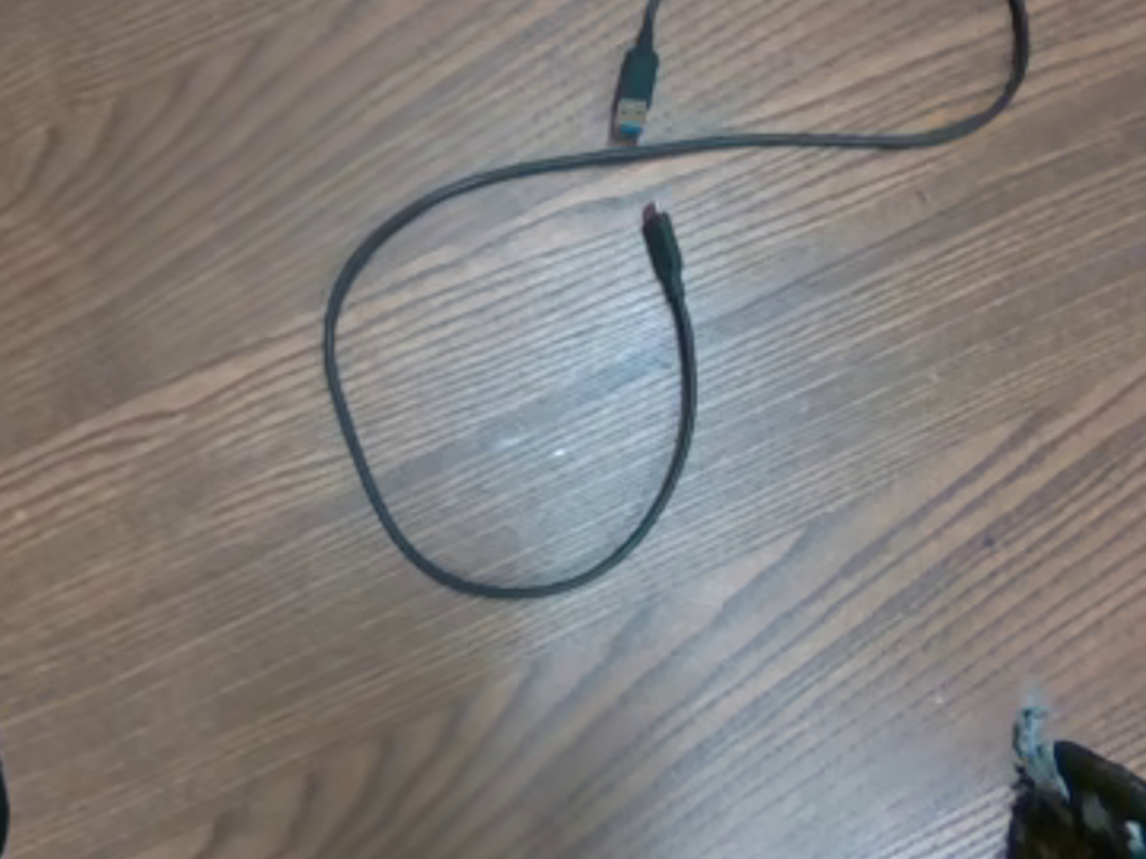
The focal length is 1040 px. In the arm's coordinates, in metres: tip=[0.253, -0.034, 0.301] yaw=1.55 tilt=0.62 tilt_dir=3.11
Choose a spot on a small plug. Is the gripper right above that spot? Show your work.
Small plug: at (641, 62)
Spot straight below the gripper: (510, 633)
Offset right in the picture ≈ 0.051 m
Offset up in the picture ≈ 0.234 m
Picture right, in the arm's axes = (cos(yaw), sin(yaw)) = (cos(1.55), sin(1.55)) = (0.021, 1.000)
Picture up, in the arm's axes = (-sin(yaw), cos(yaw)) = (-1.000, 0.021)
Move = offset right · picture right + offset up · picture up = 0.051 · (0.021, 1.000) + 0.234 · (-1.000, 0.021) = (-0.233, 0.056) m
New position = tip + move = (0.253, -0.034) + (-0.233, 0.056) = (0.020, 0.022) m
Length of the move = √((-0.233)² + 0.056²) = 0.240 m
Lined up (within 0.02 m)? 0.240 ≥ 0.02, so no
